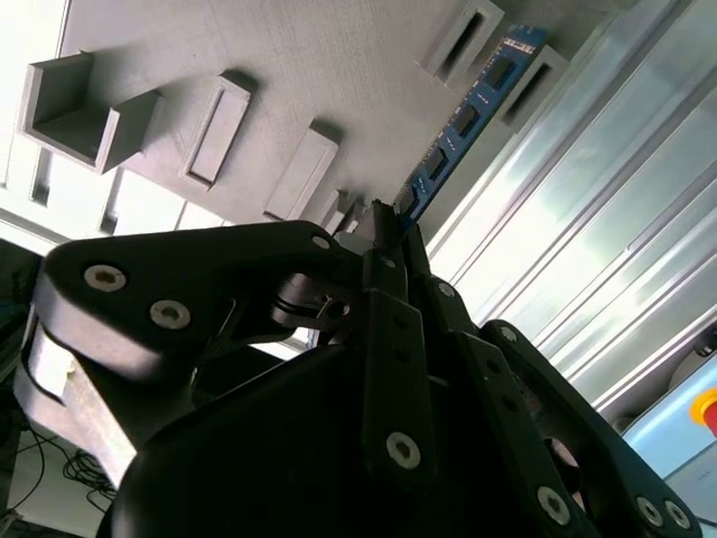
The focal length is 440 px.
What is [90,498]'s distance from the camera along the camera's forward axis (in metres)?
1.729

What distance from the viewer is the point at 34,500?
1765 millimetres

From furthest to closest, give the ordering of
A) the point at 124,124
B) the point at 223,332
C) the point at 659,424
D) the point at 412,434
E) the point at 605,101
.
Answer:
the point at 659,424 > the point at 605,101 > the point at 124,124 > the point at 223,332 > the point at 412,434

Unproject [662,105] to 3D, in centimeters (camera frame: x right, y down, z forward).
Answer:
(15.2, -8.0, 21.8)

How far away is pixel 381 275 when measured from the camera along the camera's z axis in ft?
0.369

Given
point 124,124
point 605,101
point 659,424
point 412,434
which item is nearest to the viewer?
point 412,434

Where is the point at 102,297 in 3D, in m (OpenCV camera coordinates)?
(-0.040, 0.005, 0.069)

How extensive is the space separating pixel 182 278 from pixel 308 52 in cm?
16.2

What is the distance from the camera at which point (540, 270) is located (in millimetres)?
270

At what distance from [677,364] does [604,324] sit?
2.59 inches

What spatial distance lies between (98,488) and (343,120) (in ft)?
6.457

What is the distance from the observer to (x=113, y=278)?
0.240 ft

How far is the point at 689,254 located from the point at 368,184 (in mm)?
197

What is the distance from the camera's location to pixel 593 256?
26.4 centimetres

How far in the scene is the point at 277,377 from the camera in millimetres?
75

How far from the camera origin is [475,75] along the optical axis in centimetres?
20.8

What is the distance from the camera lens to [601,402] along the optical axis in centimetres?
32.7

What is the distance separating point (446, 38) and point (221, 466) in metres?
0.181

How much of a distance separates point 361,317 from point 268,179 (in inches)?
6.40

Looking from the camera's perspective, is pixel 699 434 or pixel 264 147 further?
pixel 699 434

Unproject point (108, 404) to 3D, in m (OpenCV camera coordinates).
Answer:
(-0.037, 0.020, 0.065)

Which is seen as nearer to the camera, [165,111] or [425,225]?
[165,111]

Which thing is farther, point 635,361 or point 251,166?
point 635,361
